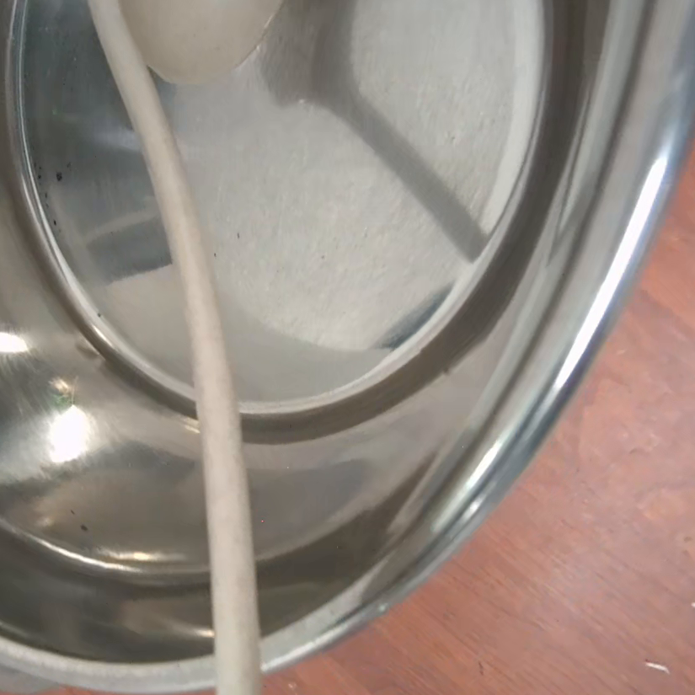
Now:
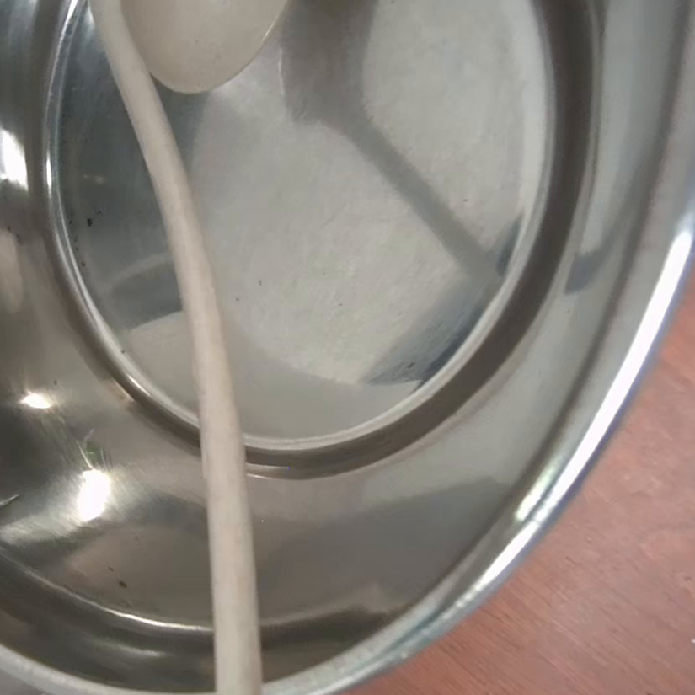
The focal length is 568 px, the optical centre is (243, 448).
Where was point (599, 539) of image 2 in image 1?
[595, 500]
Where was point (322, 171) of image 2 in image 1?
[300, 111]
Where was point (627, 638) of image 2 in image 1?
[623, 602]
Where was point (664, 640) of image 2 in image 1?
[662, 604]
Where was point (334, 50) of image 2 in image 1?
out of view
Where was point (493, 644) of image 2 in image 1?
[485, 612]
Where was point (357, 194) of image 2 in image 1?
[338, 135]
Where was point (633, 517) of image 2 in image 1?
[630, 476]
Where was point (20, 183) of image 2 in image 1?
out of view
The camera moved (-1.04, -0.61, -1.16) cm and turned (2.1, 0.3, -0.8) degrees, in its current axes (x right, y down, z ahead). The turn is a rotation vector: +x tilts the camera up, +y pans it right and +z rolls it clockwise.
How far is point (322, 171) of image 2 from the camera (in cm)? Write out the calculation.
Same point in image 1: (300, 111)
Lens distortion: small, but non-square pixels can throw off triangulation
Estimated depth ≈ 24.1 cm
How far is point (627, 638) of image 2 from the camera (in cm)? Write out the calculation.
Same point in image 1: (623, 602)
Lens distortion: small, but non-square pixels can throw off triangulation
Estimated depth ≈ 26.2 cm
